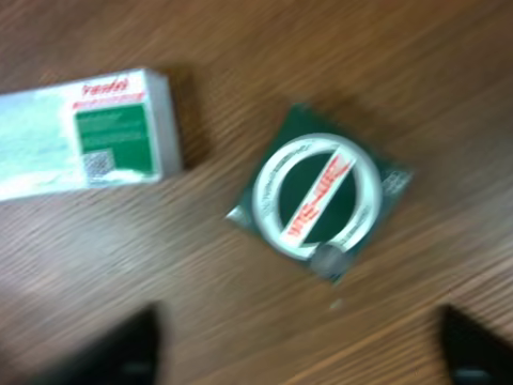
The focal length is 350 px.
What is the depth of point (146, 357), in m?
0.087
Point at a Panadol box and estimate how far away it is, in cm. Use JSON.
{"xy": [75, 135], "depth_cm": 16.2}
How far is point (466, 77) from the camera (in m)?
0.171
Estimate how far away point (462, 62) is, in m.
0.170
